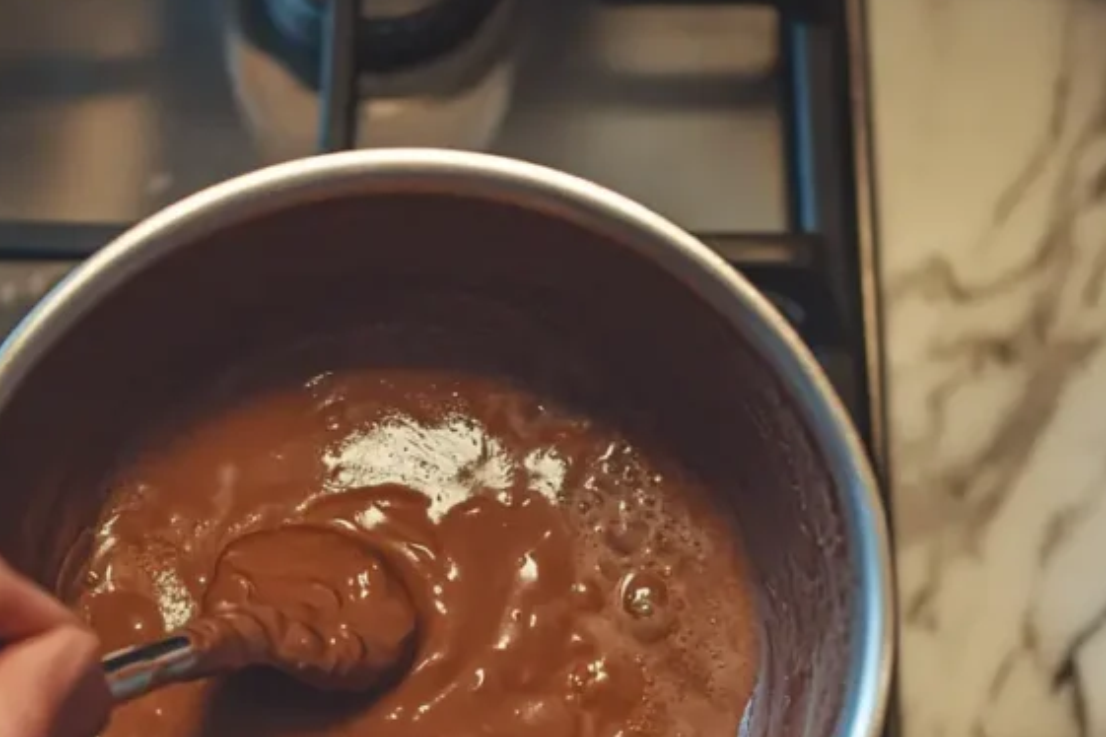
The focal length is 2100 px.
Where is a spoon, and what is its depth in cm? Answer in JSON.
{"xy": [282, 619], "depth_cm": 41.2}
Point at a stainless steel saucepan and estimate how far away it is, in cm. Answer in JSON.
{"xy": [612, 343], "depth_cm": 42.9}
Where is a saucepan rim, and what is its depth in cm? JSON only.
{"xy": [771, 351], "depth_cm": 37.7}
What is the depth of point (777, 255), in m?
0.410
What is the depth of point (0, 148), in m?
0.454
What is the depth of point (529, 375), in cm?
45.0
